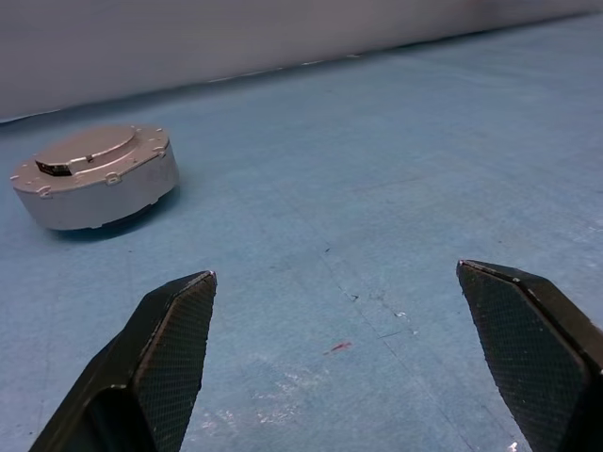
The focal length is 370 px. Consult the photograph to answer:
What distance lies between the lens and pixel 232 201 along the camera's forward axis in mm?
287

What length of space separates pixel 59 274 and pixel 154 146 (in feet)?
0.35

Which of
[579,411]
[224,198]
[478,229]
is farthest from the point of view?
[224,198]

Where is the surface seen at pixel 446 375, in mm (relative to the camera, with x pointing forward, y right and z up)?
(163, 63, -65)

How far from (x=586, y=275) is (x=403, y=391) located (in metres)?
0.13

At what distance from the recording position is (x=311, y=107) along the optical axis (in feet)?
1.46

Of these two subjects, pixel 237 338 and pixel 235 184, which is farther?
pixel 235 184

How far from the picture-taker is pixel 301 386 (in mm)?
165

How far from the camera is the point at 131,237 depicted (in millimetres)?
257

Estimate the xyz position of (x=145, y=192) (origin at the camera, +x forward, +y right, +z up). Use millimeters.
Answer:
(266, -113, 26)

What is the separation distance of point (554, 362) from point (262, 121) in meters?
0.40

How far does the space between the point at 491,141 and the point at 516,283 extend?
0.30 metres

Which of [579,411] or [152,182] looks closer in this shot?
[579,411]

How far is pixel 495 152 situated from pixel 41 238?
0.37 m

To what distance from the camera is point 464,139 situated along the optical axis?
0.34 meters

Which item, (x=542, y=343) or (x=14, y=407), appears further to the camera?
(x=14, y=407)

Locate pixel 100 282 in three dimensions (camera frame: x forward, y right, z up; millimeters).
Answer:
(228, -126, -33)

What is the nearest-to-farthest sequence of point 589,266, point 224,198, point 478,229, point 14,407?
1. point 14,407
2. point 589,266
3. point 478,229
4. point 224,198

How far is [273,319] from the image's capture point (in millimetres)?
196

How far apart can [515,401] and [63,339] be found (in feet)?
0.70

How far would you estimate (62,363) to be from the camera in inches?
7.34

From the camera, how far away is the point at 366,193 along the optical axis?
284 millimetres

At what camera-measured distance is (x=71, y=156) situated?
0.821 feet
